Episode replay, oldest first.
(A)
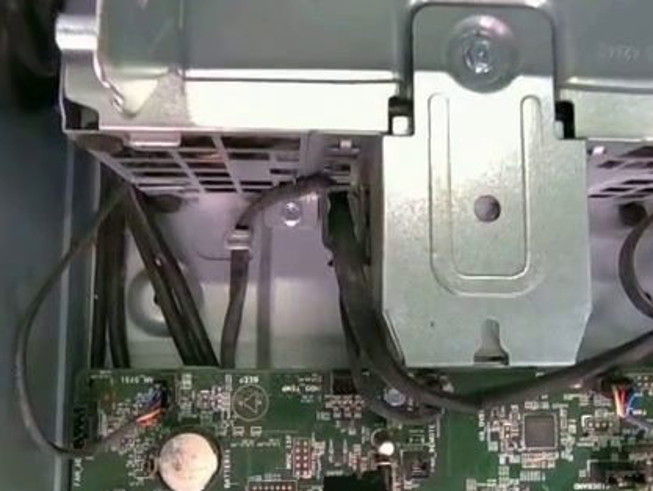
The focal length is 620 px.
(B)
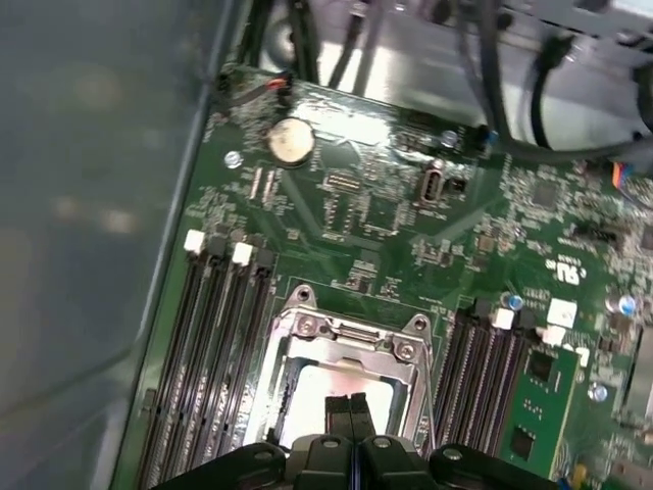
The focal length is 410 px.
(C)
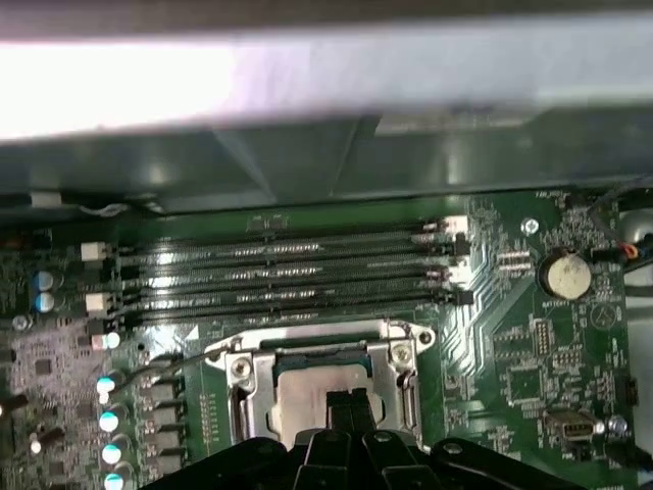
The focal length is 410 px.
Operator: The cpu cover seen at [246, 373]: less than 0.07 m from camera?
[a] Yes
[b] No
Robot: [b]
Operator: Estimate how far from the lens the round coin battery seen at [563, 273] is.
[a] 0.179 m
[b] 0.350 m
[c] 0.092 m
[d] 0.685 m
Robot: [a]
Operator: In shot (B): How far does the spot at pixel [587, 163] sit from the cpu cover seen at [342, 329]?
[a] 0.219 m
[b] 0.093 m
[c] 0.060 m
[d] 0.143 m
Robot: [d]
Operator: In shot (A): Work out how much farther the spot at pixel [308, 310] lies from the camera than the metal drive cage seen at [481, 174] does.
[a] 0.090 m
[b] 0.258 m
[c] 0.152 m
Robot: [a]
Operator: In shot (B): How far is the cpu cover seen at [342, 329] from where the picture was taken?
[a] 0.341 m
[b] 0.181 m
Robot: [b]
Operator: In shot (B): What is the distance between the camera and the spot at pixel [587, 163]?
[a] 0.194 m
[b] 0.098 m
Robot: [a]
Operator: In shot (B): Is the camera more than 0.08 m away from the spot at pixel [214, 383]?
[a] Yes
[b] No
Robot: [a]
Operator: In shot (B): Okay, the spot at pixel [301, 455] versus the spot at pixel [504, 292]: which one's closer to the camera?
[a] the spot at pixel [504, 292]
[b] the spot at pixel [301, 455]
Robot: [b]
